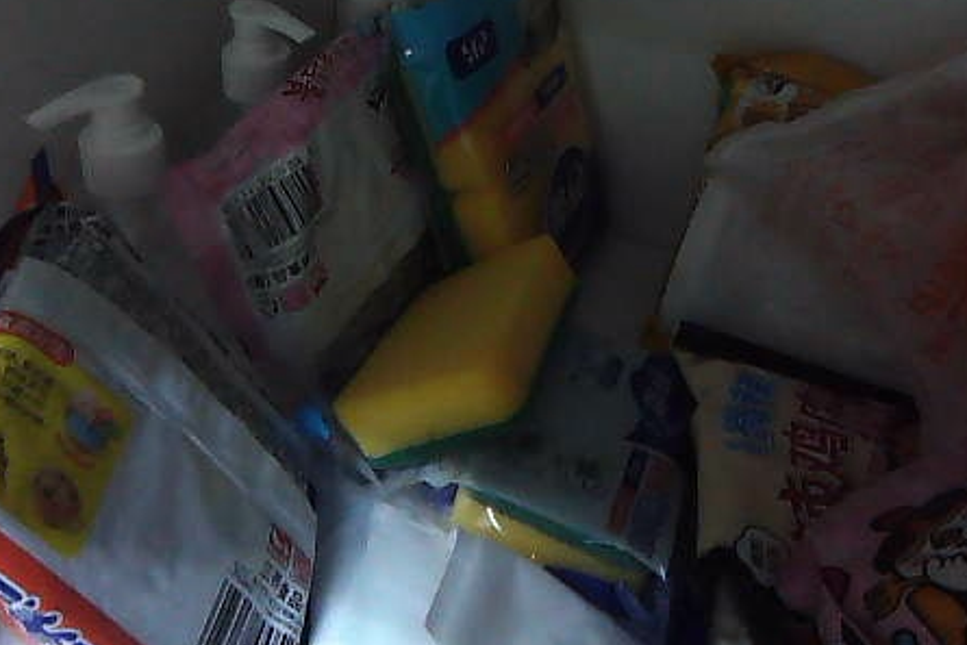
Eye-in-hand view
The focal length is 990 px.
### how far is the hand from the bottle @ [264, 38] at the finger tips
Measured at the fingertips, my distance to the bottle @ [264, 38] is 34.6 cm.

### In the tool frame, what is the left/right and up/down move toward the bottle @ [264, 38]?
The in-plane displacement from the gripper axis to the bottle @ [264, 38] amounts to 7.2 cm left and 7.6 cm down.

